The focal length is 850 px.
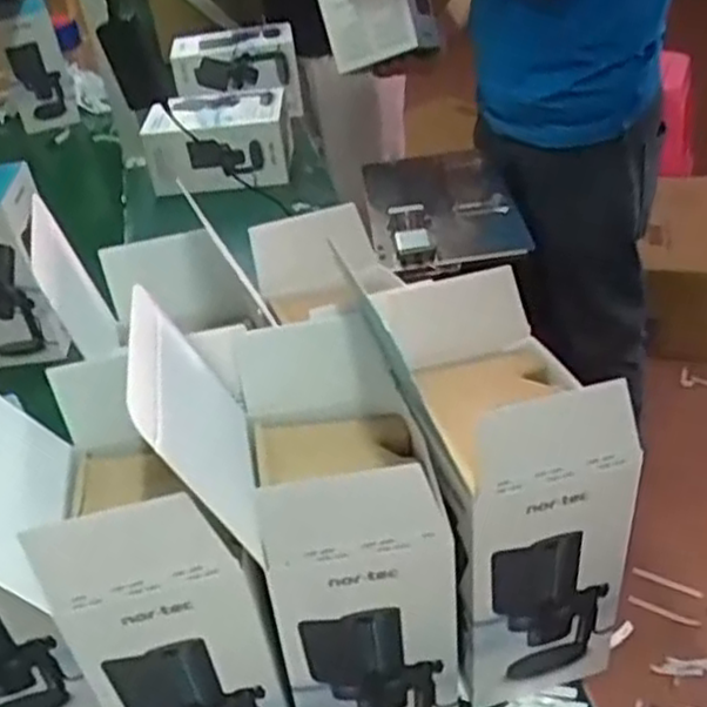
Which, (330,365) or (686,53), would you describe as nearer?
(330,365)

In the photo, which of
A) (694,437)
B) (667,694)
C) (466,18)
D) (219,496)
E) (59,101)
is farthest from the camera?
(694,437)

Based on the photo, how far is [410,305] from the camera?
614mm

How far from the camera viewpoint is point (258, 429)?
612mm

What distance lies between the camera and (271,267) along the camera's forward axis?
718 millimetres

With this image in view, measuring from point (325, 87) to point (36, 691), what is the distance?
1411 mm

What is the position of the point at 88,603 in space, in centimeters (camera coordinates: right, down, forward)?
(-15.3, 14.4, 48.8)

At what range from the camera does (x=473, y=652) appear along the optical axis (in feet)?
2.048

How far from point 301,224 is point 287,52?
94.6 cm

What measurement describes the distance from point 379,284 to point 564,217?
2.255 feet

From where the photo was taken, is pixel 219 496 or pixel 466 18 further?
pixel 466 18

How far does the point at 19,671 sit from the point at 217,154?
92.8cm

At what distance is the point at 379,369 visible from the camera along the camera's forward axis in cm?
60.9

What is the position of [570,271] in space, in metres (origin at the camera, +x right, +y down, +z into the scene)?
(0.362, -0.136, 1.426)

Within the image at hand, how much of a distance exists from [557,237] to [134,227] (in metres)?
0.719

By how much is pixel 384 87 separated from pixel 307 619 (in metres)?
1.330

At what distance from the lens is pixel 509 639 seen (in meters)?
0.618

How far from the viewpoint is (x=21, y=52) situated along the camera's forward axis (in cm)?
158.9

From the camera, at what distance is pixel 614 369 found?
5.311ft

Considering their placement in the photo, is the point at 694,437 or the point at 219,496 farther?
the point at 694,437

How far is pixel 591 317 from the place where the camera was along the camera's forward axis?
1510mm

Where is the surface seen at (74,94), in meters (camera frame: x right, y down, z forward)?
(-0.583, -0.541, 1.761)

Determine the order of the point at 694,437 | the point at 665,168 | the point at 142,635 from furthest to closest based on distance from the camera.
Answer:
the point at 665,168
the point at 694,437
the point at 142,635
